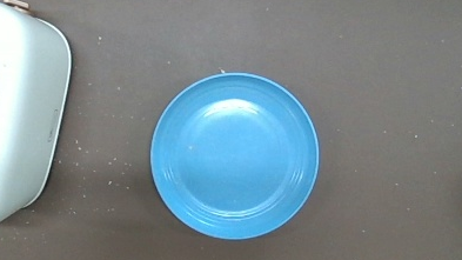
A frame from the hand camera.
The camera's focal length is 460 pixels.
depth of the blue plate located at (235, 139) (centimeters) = 55.5
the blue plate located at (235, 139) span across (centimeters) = 19.8
